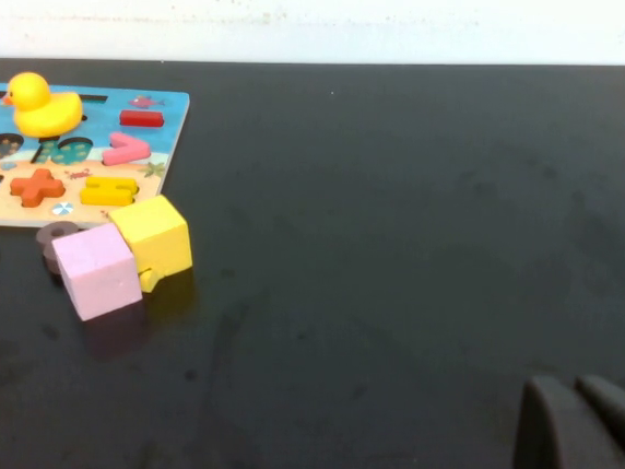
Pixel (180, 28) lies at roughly 580 millimeters from the camera.
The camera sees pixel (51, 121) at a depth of 456 millimeters.
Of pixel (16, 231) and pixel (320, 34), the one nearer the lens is pixel (16, 231).
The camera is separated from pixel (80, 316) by 356 millimeters.
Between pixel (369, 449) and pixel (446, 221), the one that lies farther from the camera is pixel (446, 221).
